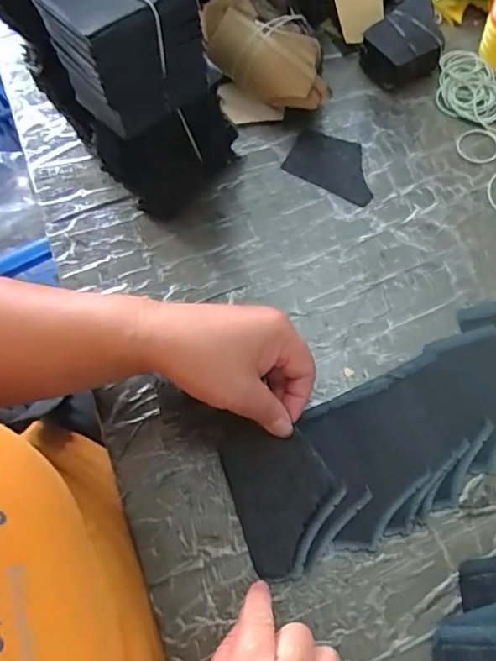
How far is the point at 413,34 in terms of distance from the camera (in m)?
0.495

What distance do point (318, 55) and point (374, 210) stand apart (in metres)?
0.141

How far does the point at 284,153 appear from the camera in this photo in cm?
50.4

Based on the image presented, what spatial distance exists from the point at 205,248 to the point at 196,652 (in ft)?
0.988

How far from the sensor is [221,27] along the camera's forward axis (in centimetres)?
45.3

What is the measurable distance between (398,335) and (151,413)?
0.199 metres

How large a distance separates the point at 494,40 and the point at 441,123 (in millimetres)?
106

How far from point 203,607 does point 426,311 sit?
26.9 cm

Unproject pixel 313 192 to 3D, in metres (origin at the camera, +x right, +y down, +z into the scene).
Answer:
(0.069, -0.129, 0.482)

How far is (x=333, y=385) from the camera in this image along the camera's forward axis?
405 mm

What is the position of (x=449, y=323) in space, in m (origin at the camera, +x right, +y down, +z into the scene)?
(0.170, -0.007, 0.408)

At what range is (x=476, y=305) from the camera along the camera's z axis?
16.22 inches

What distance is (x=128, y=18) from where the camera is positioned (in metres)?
0.323

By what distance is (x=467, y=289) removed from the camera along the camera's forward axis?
1.375 feet

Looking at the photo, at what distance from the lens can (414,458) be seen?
0.368m

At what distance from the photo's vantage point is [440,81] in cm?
50.7

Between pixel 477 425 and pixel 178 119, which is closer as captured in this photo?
pixel 477 425

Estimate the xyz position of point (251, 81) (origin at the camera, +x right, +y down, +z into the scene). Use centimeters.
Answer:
(1.2, -22.9, 48.4)

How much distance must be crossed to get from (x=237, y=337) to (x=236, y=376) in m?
0.025
